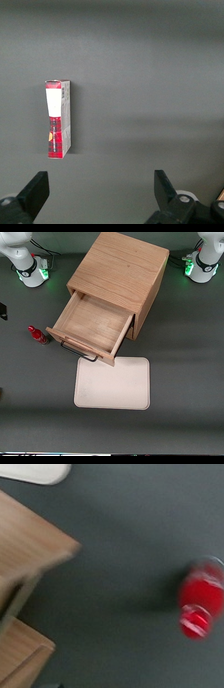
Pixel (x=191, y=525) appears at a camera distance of 582 millimeters.
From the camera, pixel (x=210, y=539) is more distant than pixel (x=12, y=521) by 189 millimeters.
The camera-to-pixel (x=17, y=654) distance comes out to 629 millimeters.
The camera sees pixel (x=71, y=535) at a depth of 631 millimeters.
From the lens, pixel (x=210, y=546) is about 583 millimeters away.
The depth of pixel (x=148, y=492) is 586 millimeters.
